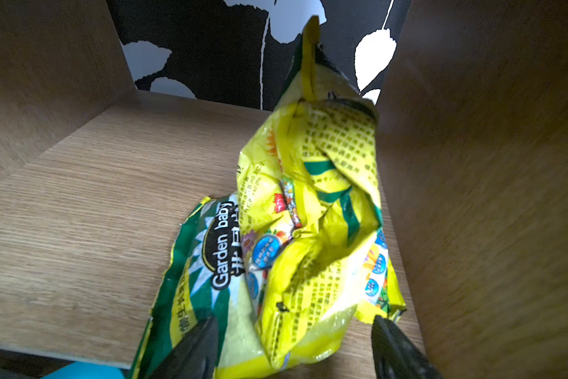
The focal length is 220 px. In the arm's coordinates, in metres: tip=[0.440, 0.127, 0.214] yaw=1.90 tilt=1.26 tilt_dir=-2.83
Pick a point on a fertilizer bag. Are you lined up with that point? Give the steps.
Fertilizer bag: pixel (304, 219)
Where the gripper would land, going straight down: (293, 327)
Offset right in the image ≈ 0.002 m
Offset up in the image ≈ 0.024 m
Image right, in the arm's axes = (cos(yaw), sin(yaw)) = (cos(1.90), sin(1.90)) = (-0.323, 0.946)
Image up, in the arm's axes = (-sin(yaw), cos(yaw)) = (-0.946, -0.323)
Move = offset right × image right + offset up × image up = 0.002 × (-0.323, 0.946) + 0.024 × (-0.946, -0.323) = (-0.023, -0.006) m
Target = tip + move = (0.440, 0.127) + (-0.023, -0.006) = (0.417, 0.121) m
Distance to move = √((-0.023)² + (-0.006)²) = 0.024 m
Lined up (within 0.02 m)? 0.024 ≥ 0.02, so no
